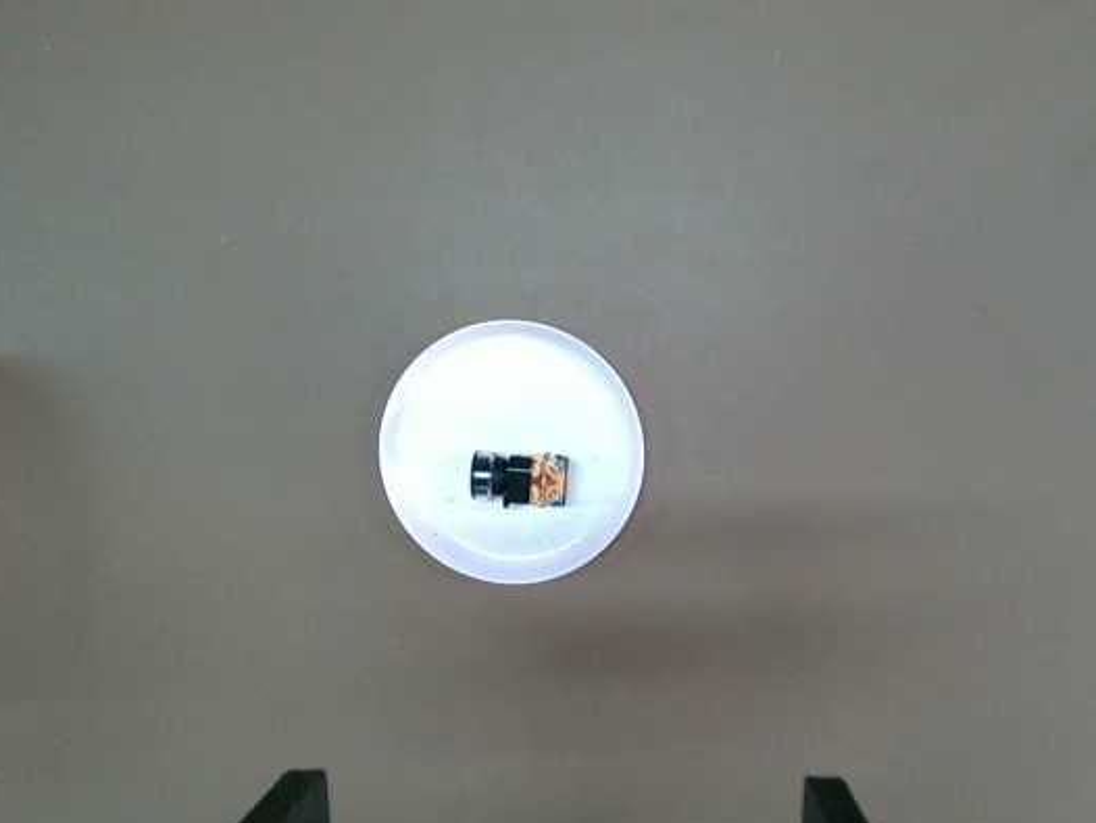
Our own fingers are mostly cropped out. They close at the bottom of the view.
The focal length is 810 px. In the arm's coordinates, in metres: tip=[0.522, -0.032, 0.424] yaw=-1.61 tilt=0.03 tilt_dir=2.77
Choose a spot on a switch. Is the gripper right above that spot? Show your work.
Switch: pixel (511, 478)
Spot straight below the gripper: (610, 503)
Error right in the image ≈ -0.068 m
Error up in the image ≈ 0.020 m
Image right, in the arm's axes = (cos(yaw), sin(yaw)) = (cos(-1.61), sin(-1.61)) = (-0.039, -0.999)
Image up, in the arm's axes = (-sin(yaw), cos(yaw)) = (0.999, -0.039)
Move = error right × image right + error up × image up = -0.068 × (-0.039, -0.999) + 0.020 × (0.999, -0.039) = (0.023, 0.067) m
New position = tip + move = (0.522, -0.032) + (0.023, 0.067) = (0.545, 0.035) m
Length of the move = √(0.023² + 0.067²) = 0.071 m
Lined up (within 0.02 m)? 0.071 ≥ 0.02, so no
